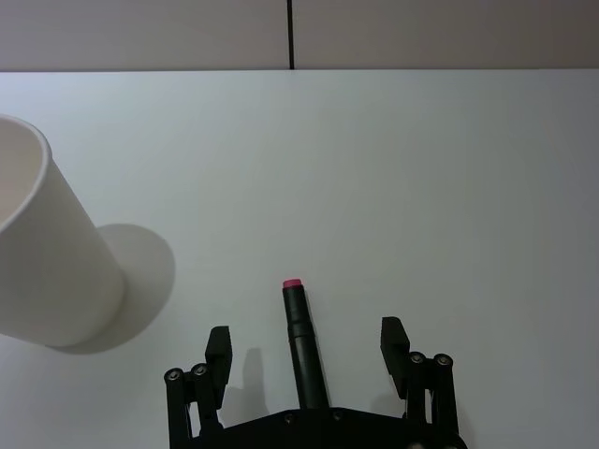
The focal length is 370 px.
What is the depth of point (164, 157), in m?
0.32
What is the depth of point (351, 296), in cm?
24.8
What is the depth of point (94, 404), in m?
0.22
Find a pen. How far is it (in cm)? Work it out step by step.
Position in the image: (304, 351)
Edge pixels: (290, 347), (315, 342)
Span in pixels = √((315 - 290)² + (347 - 342)²) = 25 px
Physical span ≈ 1.5 cm
Distance from the camera = focal length · physical span / span in pixels = 370 · 1.5 / 25 = 22.2 cm
